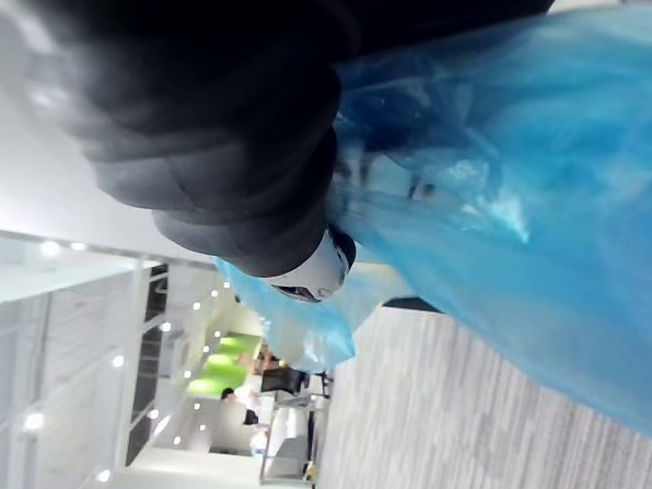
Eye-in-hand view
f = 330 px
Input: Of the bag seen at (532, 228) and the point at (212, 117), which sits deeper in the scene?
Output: The bag seen at (532, 228) is the more distant one.
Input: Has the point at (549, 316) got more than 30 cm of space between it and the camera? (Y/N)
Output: N
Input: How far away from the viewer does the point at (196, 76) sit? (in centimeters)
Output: Close to 6.8 cm.
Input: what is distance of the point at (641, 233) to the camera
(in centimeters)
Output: Looks like 8.9 cm.
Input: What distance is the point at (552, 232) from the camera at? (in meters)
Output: I'd estimate 0.101 m.
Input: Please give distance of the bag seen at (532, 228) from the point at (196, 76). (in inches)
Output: It comes to 4.0 in.
